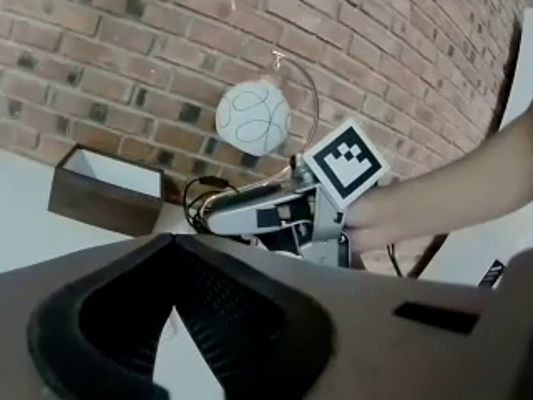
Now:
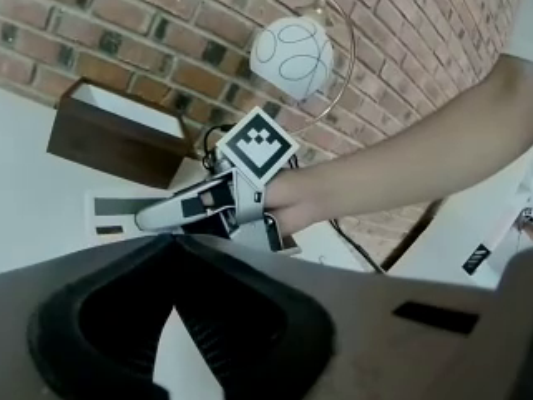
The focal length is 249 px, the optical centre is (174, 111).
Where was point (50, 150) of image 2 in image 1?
[50, 208]
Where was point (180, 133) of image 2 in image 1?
[158, 191]
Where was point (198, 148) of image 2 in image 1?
[183, 197]
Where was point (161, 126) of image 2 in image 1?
[141, 187]
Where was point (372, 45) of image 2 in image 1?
[349, 84]
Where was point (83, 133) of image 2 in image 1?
[77, 194]
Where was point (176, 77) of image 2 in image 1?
[158, 137]
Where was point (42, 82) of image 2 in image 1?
[45, 147]
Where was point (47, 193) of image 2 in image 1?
[46, 246]
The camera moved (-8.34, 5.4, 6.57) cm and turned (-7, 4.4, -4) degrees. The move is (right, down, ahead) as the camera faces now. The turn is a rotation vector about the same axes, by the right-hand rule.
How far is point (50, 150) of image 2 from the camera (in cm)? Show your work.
In image 1: (50, 208)
Lens distortion: too large to triangulate
Estimated depth: about 34.9 cm
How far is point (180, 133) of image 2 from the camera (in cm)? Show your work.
In image 1: (158, 191)
Lens distortion: small
Corrected for the turn = (158, 191) rotated by (7, -4.4, 4) degrees = (135, 157)
Shift in x = 135 - 180 = -45 px
Pixels from centre = 135 - 174 = -39 px
Depth = (focal length * move right - pixels from centre * move ahead) / shift = (249 * (-8.34) - (-39) * 6.57) / (-45) = (-2076.66 - (-256.23)) / (-45) = -1820.43 / (-45) = 40.5 cm
